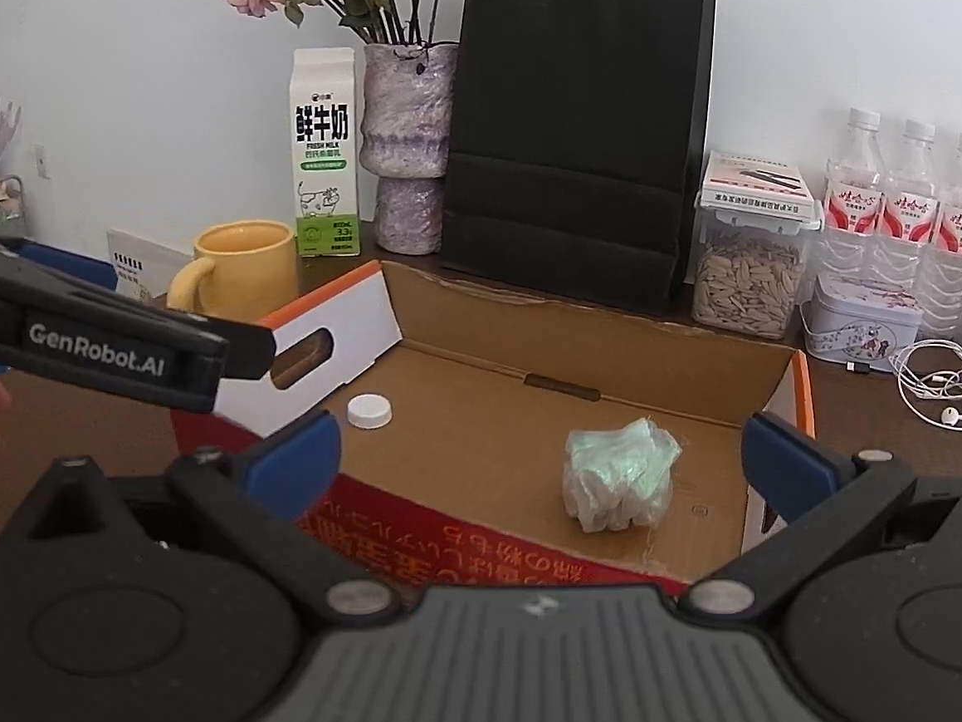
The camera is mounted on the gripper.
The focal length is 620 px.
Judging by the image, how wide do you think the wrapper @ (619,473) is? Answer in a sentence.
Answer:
The estimated width of the wrapper @ (619,473) is 0.058m.
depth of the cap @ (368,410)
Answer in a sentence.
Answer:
The estimated depth of the cap @ (368,410) from the camera is 0.396m.
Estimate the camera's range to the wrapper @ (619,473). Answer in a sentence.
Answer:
The wrapper @ (619,473) sits 0.295m from the camera.
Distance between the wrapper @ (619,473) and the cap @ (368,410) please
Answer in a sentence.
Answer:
Taking depth into account, the wrapper @ (619,473) and the cap @ (368,410) are 0.185m apart.
